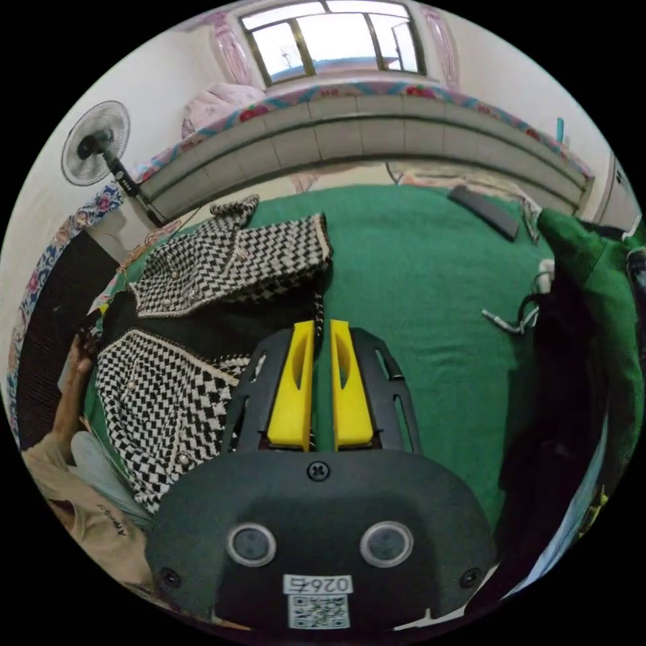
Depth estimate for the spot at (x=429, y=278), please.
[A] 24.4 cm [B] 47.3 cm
A

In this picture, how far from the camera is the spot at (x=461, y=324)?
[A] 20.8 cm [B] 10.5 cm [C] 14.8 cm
A

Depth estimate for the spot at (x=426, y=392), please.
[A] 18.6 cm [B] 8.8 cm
A

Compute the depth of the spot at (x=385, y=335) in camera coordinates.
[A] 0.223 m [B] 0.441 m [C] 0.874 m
A

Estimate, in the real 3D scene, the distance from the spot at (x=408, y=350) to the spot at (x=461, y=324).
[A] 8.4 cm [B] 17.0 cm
A

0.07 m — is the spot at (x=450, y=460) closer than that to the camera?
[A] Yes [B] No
B

